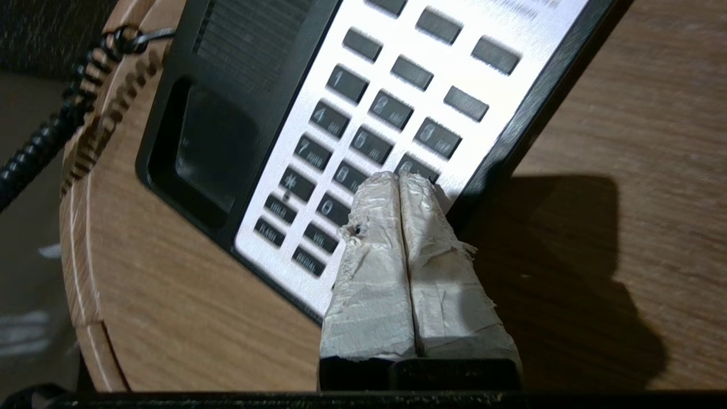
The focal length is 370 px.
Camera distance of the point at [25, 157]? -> 8.4 in
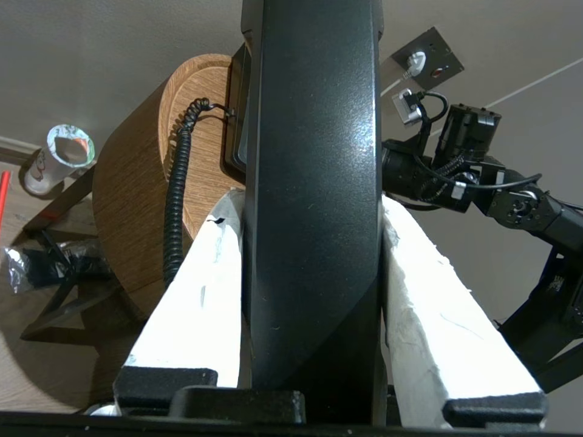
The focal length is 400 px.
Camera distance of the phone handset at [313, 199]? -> 3.8 in
